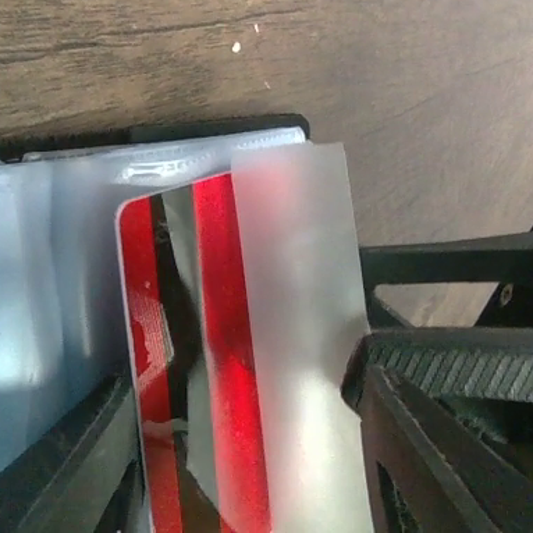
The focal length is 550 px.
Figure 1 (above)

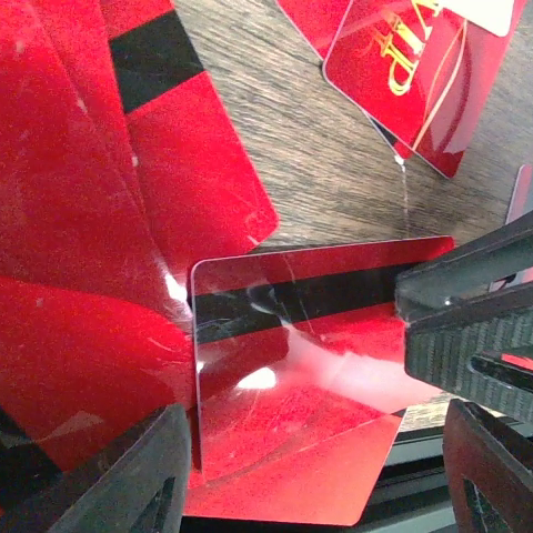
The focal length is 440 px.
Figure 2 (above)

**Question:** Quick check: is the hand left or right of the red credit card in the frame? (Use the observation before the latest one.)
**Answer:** Right

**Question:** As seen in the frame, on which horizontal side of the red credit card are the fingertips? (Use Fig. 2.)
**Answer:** Left

